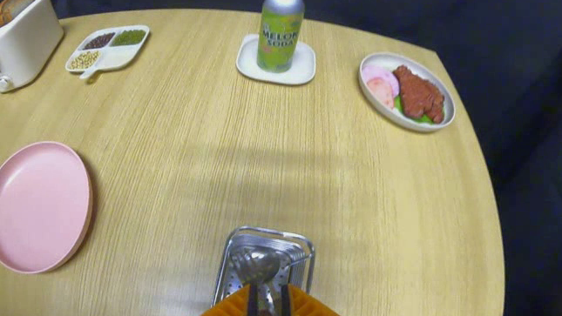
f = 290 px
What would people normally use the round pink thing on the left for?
Serving or eating food
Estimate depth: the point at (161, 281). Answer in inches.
10.6 inches.
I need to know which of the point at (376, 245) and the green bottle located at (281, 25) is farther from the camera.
The green bottle located at (281, 25).
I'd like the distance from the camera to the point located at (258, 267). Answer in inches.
11.0 inches.
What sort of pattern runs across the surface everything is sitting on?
It has a fine, streaky wood grain in a light tan colour.
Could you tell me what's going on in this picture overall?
A pale wooden table is set with a green drink container on a white dish, a bowl of food, a pink plate and a divided white tray of small coloured items. At the bottom, orange gripper parts are over a metal tray that holds some metal utensils. The background beyond the table is dark.
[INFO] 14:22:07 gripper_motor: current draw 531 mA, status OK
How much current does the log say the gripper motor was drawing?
The log says the gripper motor was drawing 531 mA.
